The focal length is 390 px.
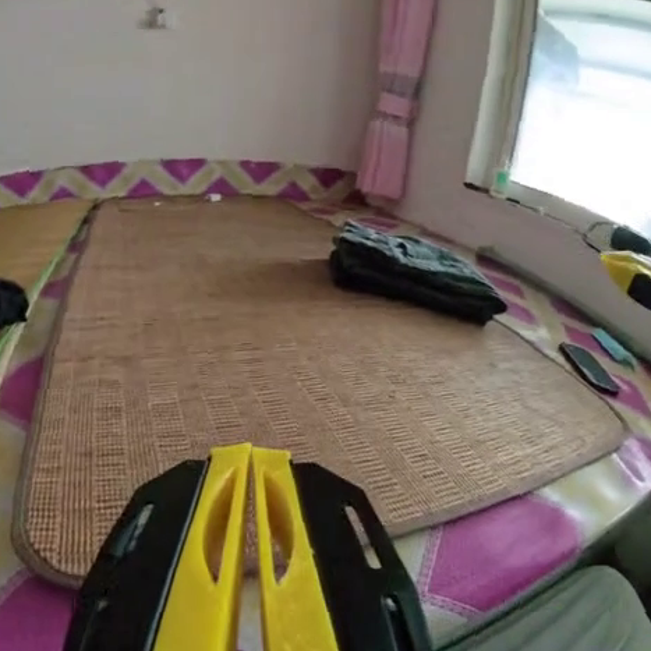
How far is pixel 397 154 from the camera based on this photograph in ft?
6.64

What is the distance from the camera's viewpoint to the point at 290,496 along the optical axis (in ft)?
0.30

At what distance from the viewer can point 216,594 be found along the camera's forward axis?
0.201 feet

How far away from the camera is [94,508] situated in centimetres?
26.5

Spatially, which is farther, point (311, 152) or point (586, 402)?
point (311, 152)

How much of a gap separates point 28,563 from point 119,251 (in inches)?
34.33

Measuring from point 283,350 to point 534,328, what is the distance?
28.37 inches

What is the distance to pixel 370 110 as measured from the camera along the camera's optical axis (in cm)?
215.8

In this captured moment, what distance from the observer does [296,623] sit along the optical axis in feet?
0.19

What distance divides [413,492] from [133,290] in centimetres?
60.6

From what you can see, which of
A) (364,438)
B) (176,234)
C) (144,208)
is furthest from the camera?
(144,208)

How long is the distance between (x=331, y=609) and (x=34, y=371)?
21.33 inches

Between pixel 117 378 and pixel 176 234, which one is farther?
pixel 176 234

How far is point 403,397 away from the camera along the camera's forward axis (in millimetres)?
519

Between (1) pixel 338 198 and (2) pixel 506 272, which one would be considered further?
(1) pixel 338 198

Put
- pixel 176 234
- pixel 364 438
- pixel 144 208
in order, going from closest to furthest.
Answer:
1. pixel 364 438
2. pixel 176 234
3. pixel 144 208

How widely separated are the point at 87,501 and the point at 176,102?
2001mm

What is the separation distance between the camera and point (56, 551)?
21.4 cm

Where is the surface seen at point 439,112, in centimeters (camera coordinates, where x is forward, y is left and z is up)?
(183.4, -57.3, 106.6)

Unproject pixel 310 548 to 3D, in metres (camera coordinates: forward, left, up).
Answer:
(0.076, 0.002, -0.048)

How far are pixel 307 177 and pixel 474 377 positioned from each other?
184.3 cm

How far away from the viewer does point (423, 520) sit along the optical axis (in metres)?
0.33

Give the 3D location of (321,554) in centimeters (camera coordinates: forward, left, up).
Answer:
(7.5, 0.0, -4.8)
